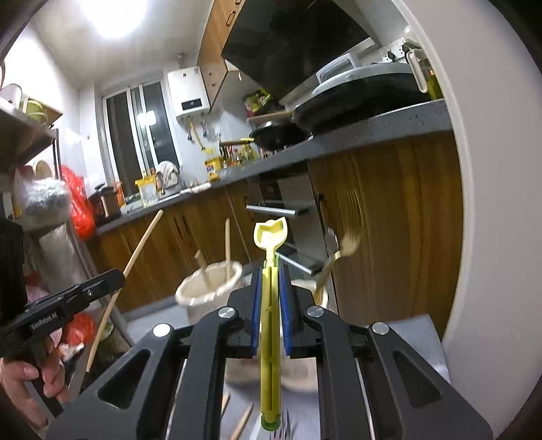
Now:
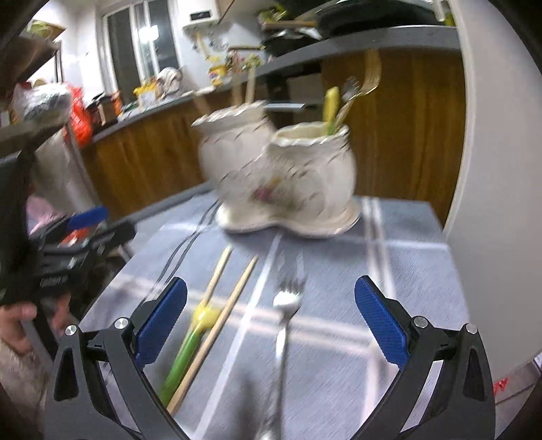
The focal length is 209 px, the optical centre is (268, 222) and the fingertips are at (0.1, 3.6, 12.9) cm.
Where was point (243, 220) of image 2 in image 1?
[238, 374]
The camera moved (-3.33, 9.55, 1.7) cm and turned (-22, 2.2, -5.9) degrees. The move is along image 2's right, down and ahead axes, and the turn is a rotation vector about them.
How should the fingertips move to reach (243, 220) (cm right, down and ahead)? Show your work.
In image 1: (238, 374)
Lens distortion: too large to triangulate
Estimated depth: about 25.5 cm
Right of the camera: about -3.1 cm
Down from the camera: about -0.1 cm
Offset = (right, down, depth) - fingertips = (-3.1, -0.1, 25.5) - (0.1, 3.6, 12.9) = (-3.2, -3.7, 12.6) cm
Between the fingers? no
